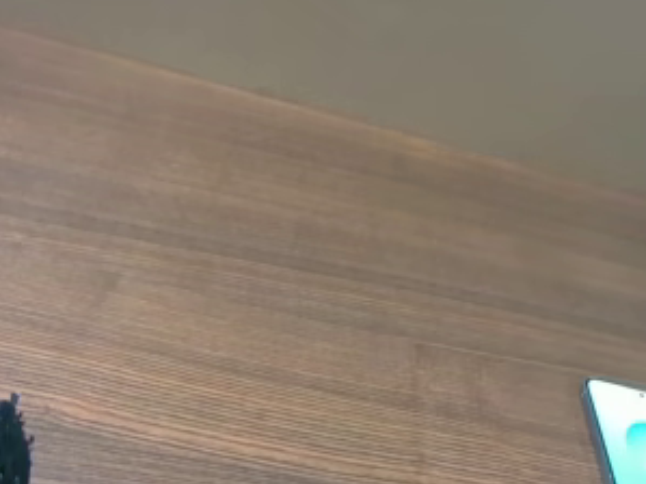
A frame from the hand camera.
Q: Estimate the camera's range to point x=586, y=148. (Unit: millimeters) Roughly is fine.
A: 625mm
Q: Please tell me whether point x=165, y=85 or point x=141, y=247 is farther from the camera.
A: point x=165, y=85
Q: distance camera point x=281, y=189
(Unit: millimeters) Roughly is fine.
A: 493mm
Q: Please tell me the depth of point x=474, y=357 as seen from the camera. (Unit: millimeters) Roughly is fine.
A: 396mm
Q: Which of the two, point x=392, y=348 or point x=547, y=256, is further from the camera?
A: point x=547, y=256
